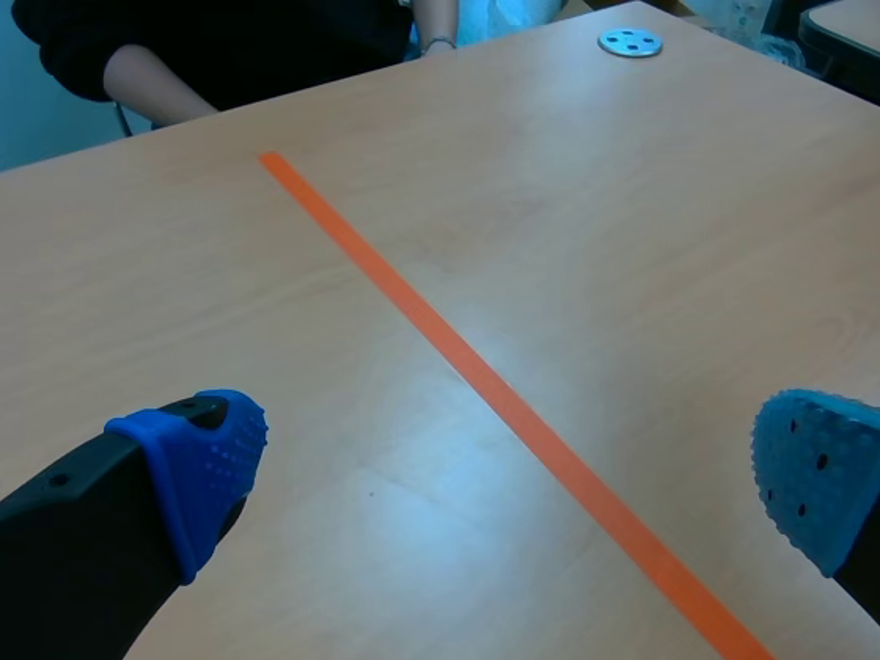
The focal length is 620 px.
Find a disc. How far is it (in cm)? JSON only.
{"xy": [630, 43], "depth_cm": 73.4}
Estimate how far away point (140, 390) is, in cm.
38.2
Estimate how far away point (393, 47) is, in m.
0.893
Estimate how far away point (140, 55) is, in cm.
78.2
